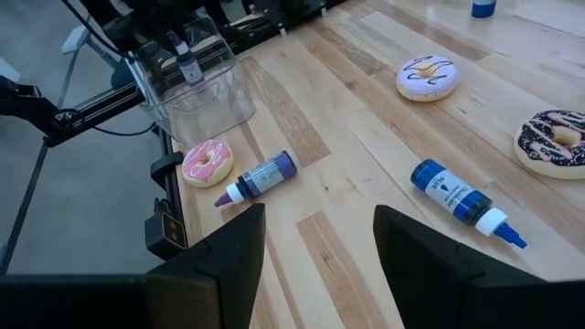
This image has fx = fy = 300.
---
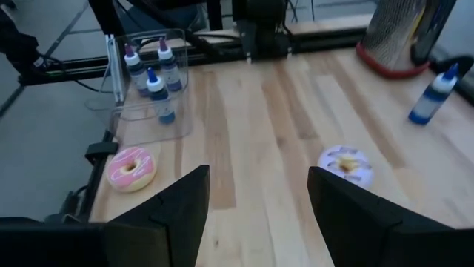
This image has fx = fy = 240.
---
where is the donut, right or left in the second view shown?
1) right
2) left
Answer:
2) left
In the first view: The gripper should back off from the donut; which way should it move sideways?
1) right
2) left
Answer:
2) left
